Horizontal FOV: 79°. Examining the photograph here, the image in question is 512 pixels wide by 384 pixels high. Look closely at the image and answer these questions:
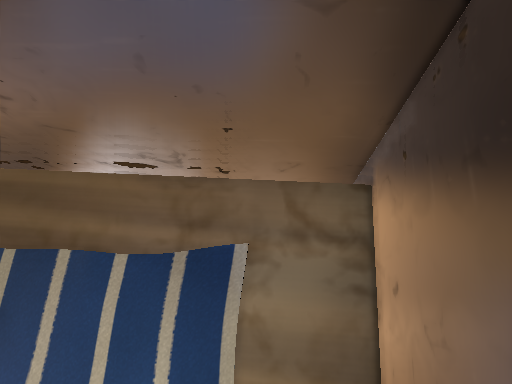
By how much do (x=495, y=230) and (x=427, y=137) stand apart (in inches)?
2.82

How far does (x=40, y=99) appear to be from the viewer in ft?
0.771

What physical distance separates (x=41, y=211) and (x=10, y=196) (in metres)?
0.037

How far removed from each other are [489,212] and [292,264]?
0.519 feet

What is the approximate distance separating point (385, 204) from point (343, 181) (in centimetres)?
11.6

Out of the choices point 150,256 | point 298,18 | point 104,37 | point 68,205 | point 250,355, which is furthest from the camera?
point 68,205

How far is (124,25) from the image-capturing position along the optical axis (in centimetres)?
16.3

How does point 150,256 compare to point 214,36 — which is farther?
point 150,256

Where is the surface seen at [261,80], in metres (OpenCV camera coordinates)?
(0.003, -0.070, 0.196)

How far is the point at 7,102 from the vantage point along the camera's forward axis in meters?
0.243

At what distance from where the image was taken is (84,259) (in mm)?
264

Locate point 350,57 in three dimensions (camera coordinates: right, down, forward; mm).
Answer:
(52, -74, 173)

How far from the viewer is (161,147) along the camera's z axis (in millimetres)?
298

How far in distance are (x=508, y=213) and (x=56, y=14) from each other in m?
0.218

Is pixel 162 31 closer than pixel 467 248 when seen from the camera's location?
No

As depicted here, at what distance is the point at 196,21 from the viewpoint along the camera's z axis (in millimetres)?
157

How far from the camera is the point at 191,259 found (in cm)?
25.9

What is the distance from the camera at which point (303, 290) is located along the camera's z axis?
0.809 ft

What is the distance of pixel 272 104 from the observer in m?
0.219

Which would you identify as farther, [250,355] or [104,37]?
[250,355]

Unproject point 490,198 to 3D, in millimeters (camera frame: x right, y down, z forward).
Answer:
(86, 2, 115)

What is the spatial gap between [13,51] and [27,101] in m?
0.061

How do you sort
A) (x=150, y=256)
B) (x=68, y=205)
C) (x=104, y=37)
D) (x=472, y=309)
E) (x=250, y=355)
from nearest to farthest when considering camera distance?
1. (x=472, y=309)
2. (x=104, y=37)
3. (x=250, y=355)
4. (x=150, y=256)
5. (x=68, y=205)
